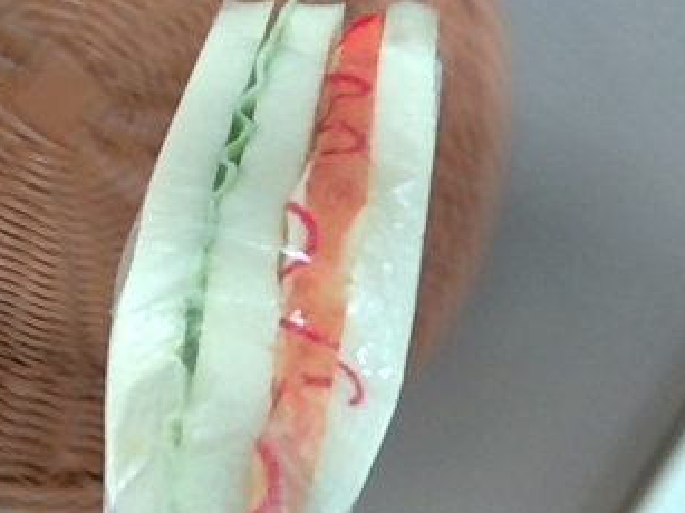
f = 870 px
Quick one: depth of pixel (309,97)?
15.9 centimetres from the camera.
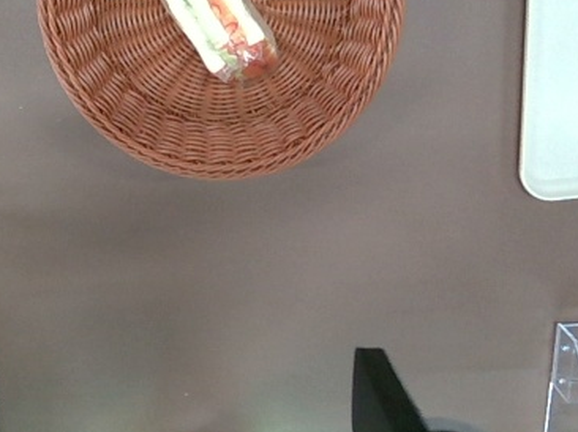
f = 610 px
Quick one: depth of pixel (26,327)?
63.8 centimetres from the camera.
